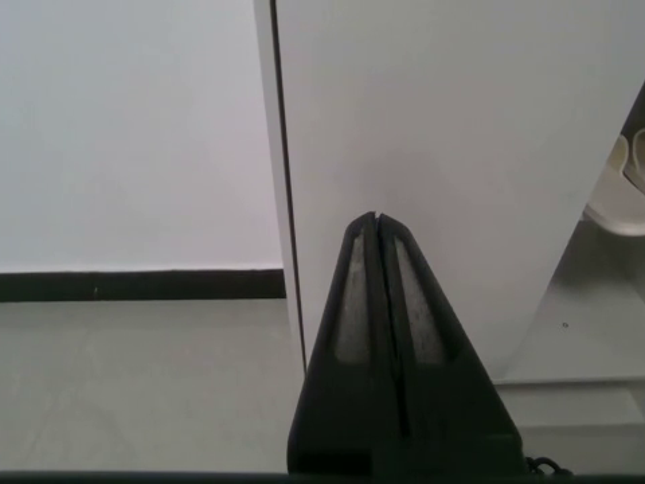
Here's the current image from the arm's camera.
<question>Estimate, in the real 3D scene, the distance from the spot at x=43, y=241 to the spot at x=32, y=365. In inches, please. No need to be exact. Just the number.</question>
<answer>8</answer>
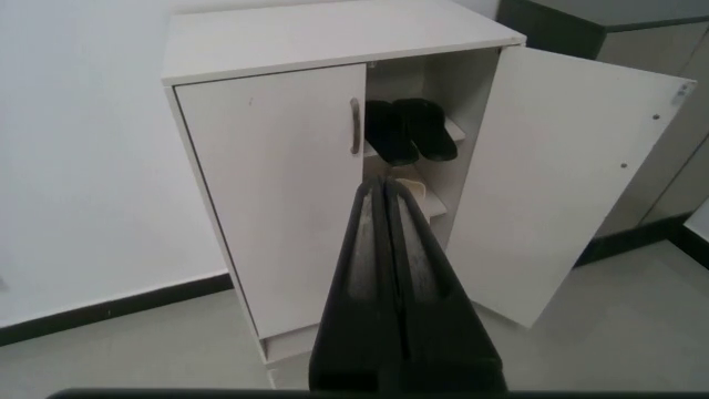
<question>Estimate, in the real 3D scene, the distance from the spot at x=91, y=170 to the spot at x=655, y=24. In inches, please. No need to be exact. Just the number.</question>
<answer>40</answer>
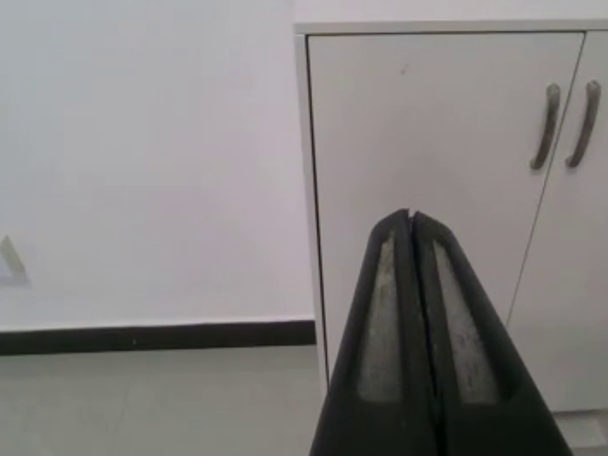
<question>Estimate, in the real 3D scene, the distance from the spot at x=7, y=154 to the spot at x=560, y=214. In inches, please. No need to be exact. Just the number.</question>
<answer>29</answer>
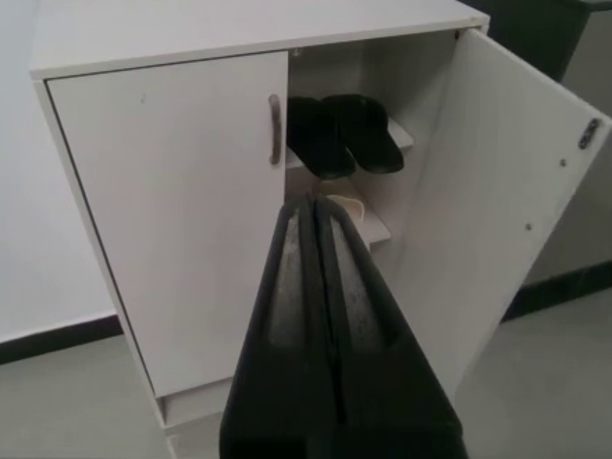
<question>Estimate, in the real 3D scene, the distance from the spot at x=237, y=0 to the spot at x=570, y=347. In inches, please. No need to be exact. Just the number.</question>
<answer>41</answer>
